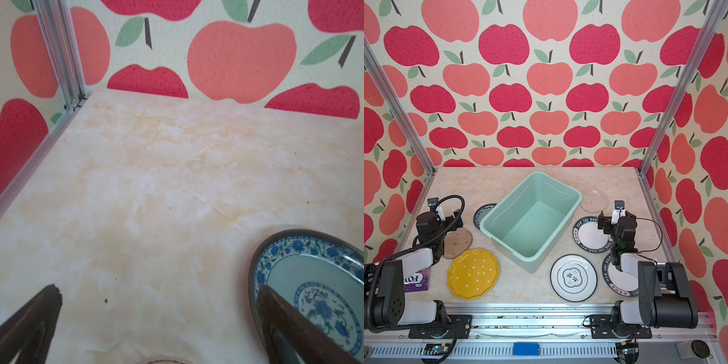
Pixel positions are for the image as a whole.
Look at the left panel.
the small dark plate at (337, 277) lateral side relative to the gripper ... right
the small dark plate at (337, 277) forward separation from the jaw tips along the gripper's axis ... 3.1 in
